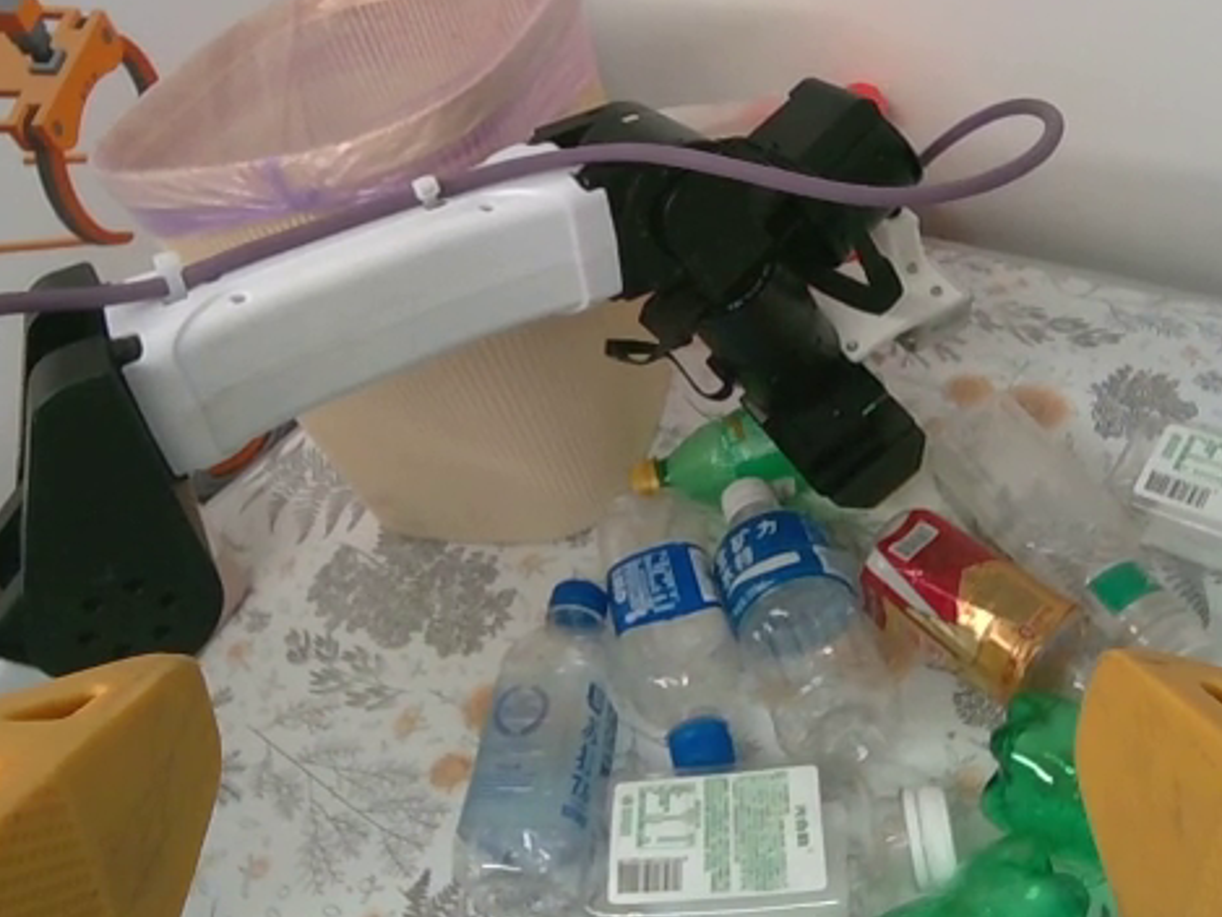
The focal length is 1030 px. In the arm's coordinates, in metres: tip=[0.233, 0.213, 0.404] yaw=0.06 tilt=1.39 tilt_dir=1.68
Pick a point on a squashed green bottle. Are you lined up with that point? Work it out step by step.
Squashed green bottle: at (1012, 907)
Where the gripper would land if lowered straight down: below the image
Error right in the image: about 0.048 m
Error up in the image: about 0.117 m
Image right, in the arm's axes = (cos(yaw), sin(yaw)) = (cos(0.06), sin(0.06)) = (0.998, 0.060)
Image up, in the arm's axes = (-sin(yaw), cos(yaw)) = (-0.060, 0.998)
Move = error right * image right + error up * image up = 0.048 * (0.998, 0.060) + 0.117 * (-0.060, 0.998) = (0.041, 0.120) m
New position = tip + move = (0.233, 0.213) + (0.041, 0.120) = (0.274, 0.333) m
Length of the move = sqrt(0.041^2 + 0.120^2) = 0.127 m
Lined up (within 0.02 m)? 0.127 >= 0.02, so no
